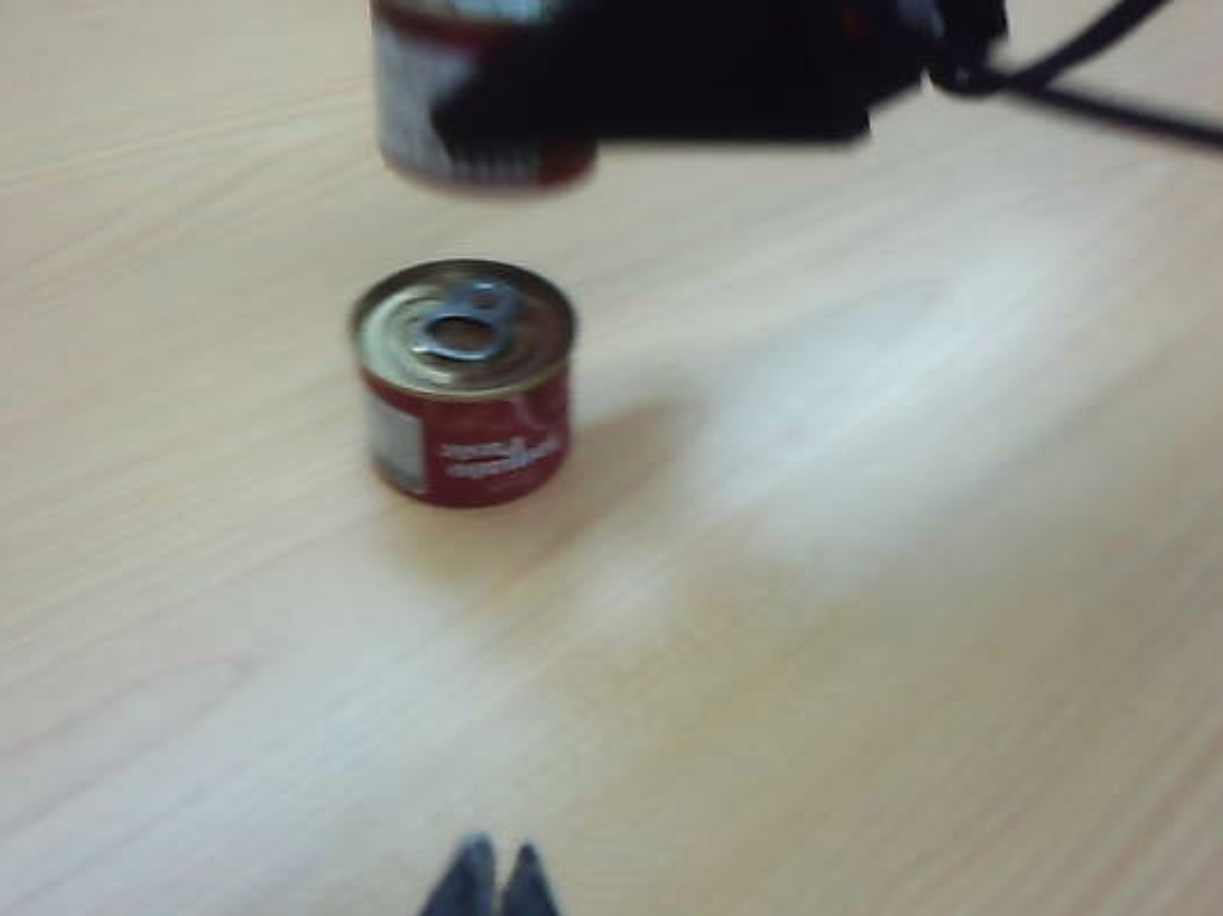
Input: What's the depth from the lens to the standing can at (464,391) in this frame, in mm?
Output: 235
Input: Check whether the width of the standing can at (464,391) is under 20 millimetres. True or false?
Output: False.
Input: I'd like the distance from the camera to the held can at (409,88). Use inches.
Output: 8.9
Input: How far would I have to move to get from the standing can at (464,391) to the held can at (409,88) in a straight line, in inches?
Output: 2.6
